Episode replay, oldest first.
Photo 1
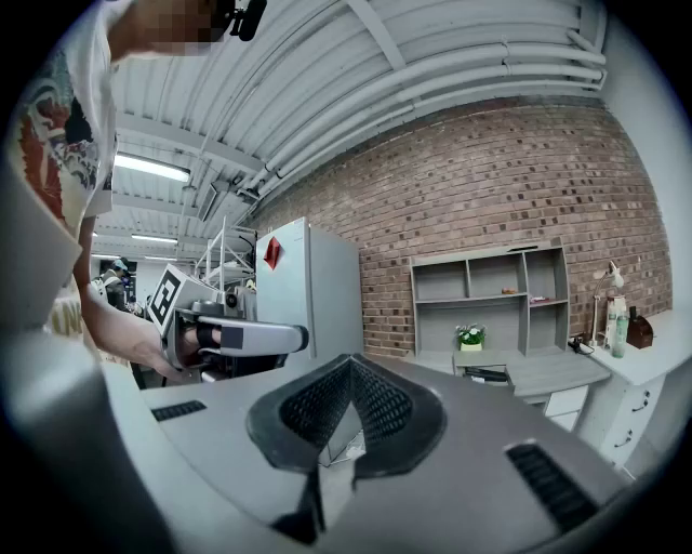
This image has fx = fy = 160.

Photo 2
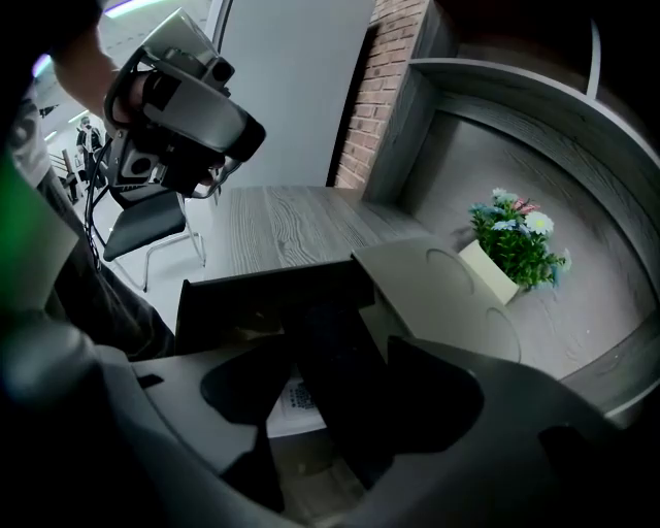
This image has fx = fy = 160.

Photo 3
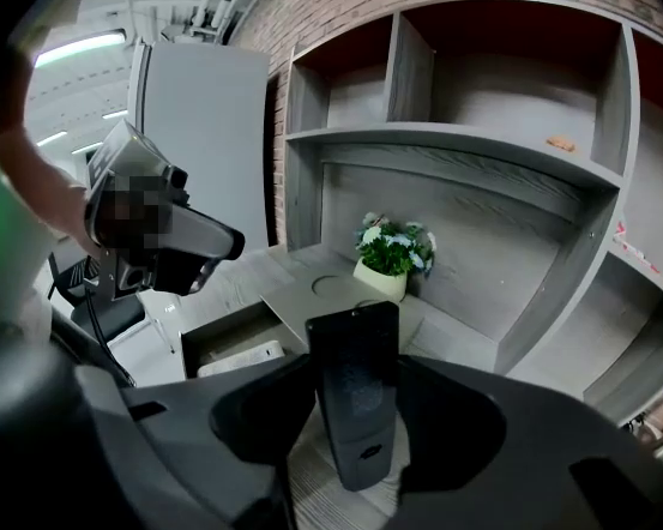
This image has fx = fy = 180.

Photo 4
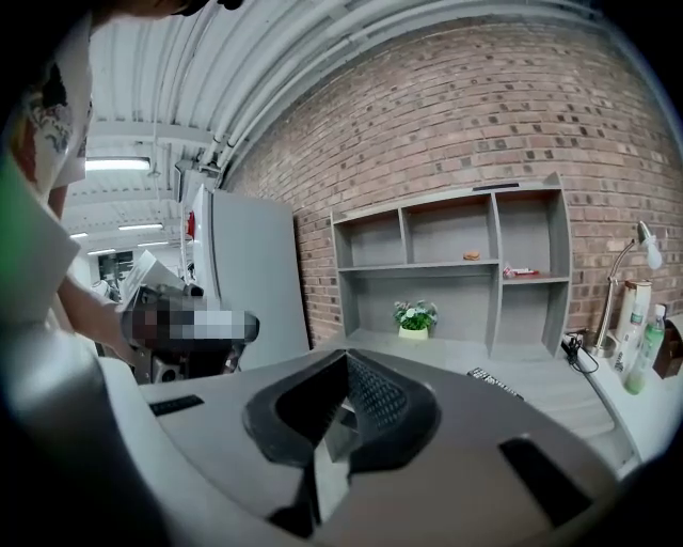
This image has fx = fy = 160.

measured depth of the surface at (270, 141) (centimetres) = 121
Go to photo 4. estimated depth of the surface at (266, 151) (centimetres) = 126
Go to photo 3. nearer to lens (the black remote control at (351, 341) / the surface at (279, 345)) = black remote control at (351, 341)
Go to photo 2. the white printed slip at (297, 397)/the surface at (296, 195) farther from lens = surface at (296, 195)
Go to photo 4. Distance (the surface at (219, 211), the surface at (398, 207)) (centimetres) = 81
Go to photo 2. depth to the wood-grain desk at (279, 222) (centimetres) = 24
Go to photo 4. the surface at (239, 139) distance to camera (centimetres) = 122
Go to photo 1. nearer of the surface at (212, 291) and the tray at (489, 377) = surface at (212, 291)
